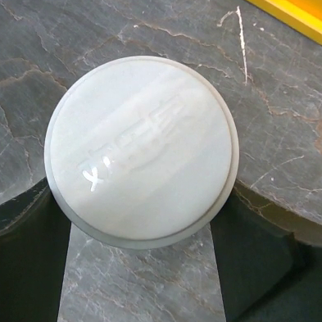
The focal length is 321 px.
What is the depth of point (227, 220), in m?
0.112
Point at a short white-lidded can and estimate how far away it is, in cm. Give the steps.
Location: (143, 149)
Opposite edges: (44, 152), (239, 152)
Apparent size = 239 − 44 = 195 px
Real size ≈ 6.7 cm
Depth = focal length × real size / apparent size = 321 × 6.7 / 195 = 11.0 cm
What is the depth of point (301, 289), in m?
0.061
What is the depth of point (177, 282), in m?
0.223
